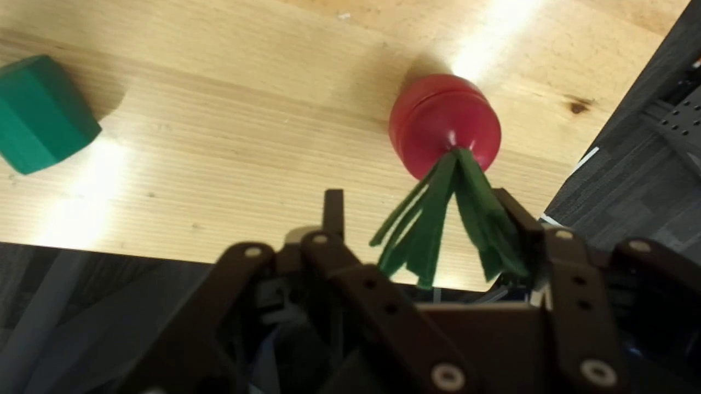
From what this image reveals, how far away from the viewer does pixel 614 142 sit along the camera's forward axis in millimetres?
1421

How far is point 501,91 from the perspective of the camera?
0.754 ft

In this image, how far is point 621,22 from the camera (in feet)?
0.716

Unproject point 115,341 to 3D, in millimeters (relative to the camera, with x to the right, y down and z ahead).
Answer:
(-629, 380, 1069)

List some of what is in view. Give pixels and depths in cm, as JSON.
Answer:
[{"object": "small green block", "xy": [44, 115], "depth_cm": 16.2}]

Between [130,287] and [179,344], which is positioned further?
[130,287]

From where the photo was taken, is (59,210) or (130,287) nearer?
(59,210)

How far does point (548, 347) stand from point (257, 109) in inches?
6.96

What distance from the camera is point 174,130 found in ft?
0.684

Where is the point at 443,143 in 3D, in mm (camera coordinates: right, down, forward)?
(42, -26, 187)

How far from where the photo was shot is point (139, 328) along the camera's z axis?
3.461 ft

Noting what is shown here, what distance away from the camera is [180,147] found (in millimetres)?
214

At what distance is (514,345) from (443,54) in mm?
167

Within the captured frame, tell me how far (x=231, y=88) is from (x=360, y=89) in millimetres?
66

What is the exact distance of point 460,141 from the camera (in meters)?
0.186

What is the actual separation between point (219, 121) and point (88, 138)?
5.9 cm

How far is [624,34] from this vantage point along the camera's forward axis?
0.223 meters

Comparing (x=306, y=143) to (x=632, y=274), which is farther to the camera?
(x=306, y=143)
